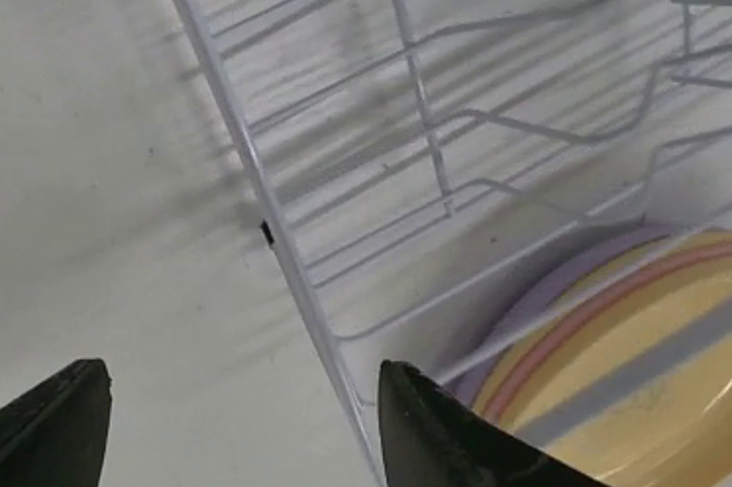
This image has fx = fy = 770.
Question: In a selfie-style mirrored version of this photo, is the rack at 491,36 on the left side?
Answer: Yes

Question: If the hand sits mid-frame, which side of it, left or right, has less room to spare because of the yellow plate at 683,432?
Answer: Right

